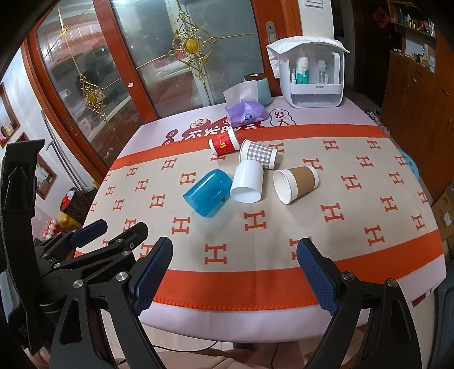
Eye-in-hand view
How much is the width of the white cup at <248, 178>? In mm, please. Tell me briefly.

The white cup at <248, 178>: about 64 millimetres.

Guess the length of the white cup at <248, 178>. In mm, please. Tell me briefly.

close to 103 millimetres

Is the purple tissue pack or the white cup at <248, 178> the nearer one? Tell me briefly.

Closer: the white cup

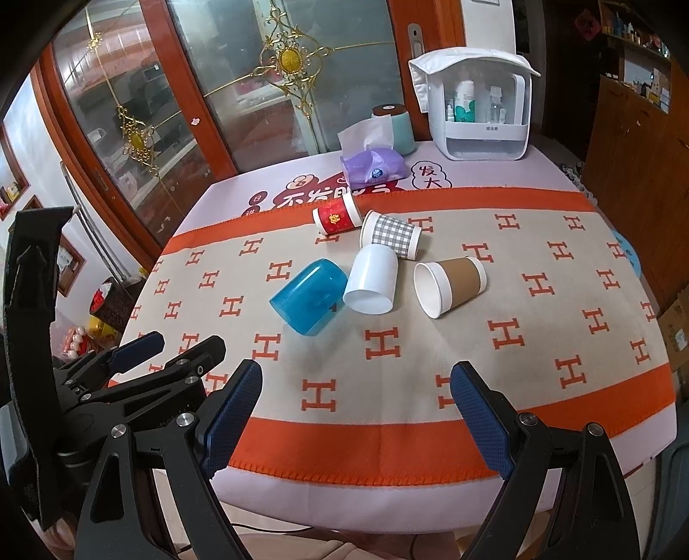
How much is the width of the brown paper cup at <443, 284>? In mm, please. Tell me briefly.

The brown paper cup at <443, 284>: about 62 millimetres.

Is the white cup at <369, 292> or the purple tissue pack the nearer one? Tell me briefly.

Closer: the white cup

